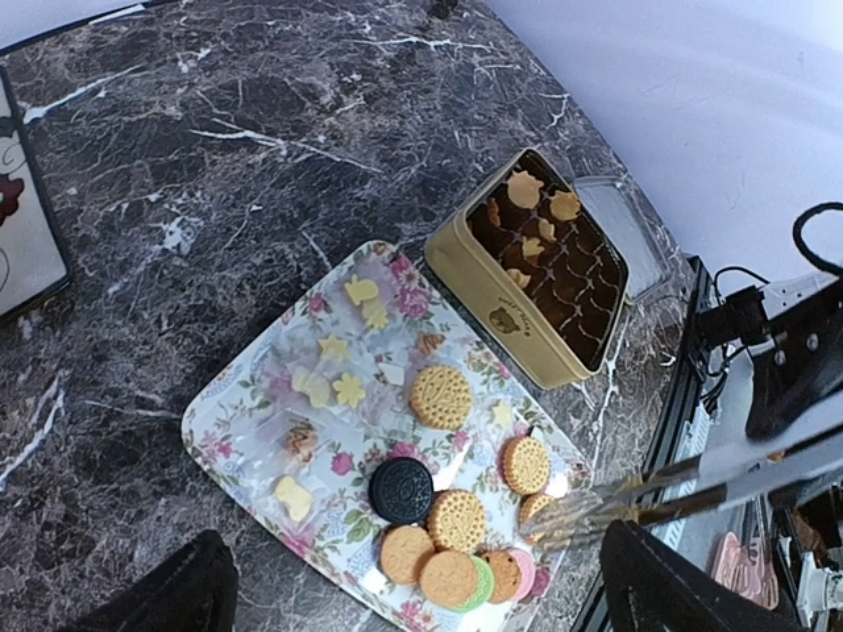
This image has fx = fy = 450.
Input: After spinning the image half a turn, is the flowered tray located at 253,431 on the left-hand side?
Output: No.
Input: From the wrist camera's view, which side of the golden cookie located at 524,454 faces toward the gripper: right or left?
Output: Left.
Input: If I slice the image with a vertical cut through the gripper, which piece, right or left, would not contain the golden cookie?
Output: Left.
